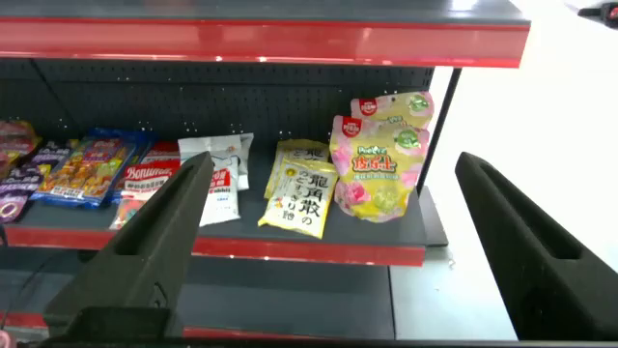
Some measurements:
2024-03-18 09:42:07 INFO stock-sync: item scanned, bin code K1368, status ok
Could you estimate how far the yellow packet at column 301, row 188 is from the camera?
0.689 m.
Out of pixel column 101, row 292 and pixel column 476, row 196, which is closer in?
Pixel column 101, row 292 is the nearer one.
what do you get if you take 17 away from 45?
45 minus 17 is 28.
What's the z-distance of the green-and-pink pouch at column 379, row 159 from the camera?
About 0.583 m from the camera.
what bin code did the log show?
the bin code was K1368.
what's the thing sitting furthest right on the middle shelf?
a pink and yellow snack pouch
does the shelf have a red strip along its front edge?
yes, there's a red strip along the front.
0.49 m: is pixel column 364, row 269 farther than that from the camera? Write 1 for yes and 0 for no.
1
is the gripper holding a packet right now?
no, there's nothing between its fingers.
